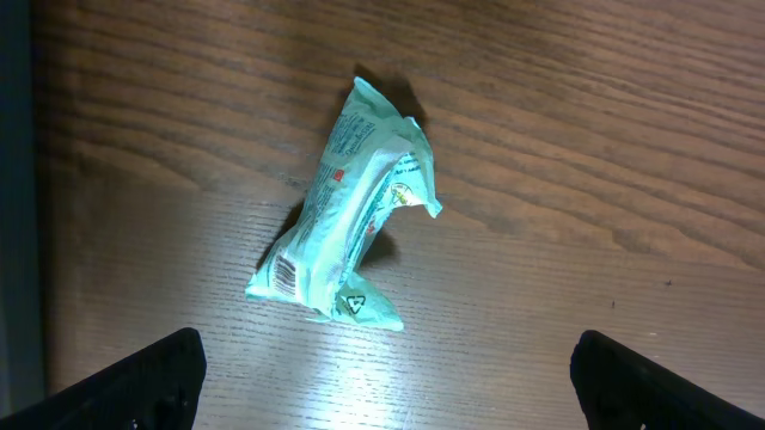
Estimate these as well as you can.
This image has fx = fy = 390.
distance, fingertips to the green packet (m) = 0.088
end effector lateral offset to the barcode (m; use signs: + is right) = -0.046
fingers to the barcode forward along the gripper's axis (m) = 0.081
